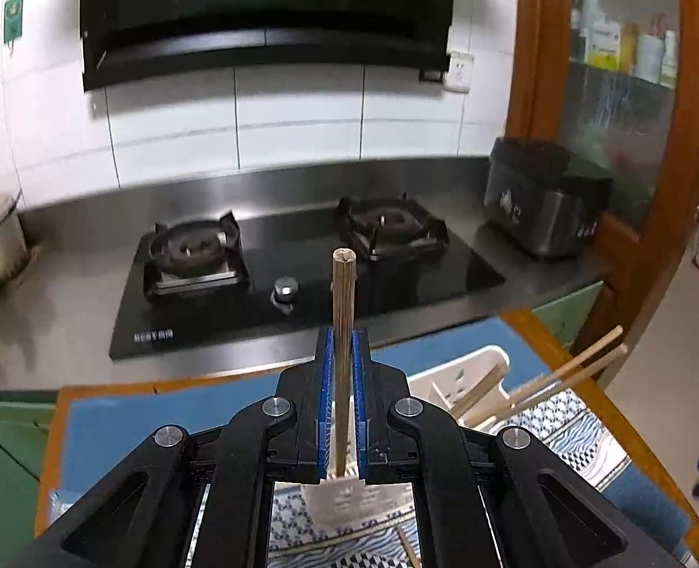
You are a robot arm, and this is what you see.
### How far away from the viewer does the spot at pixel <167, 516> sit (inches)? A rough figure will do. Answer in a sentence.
The distance between the lens and the spot at pixel <167, 516> is 2 inches.

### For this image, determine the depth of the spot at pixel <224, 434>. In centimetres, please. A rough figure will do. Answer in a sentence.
Along the camera's viewing axis, the spot at pixel <224, 434> is 7 centimetres out.

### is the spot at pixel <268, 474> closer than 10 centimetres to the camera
yes

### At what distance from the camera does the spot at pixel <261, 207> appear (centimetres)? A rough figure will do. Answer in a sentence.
Measured from the camera, the spot at pixel <261, 207> is 87 centimetres away.

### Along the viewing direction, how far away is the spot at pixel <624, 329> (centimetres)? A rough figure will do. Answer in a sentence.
The depth of the spot at pixel <624, 329> is 76 centimetres.

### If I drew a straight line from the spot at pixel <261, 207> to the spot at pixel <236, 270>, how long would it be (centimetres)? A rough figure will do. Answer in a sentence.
The straight-line distance between the spot at pixel <261, 207> and the spot at pixel <236, 270> is 29 centimetres.

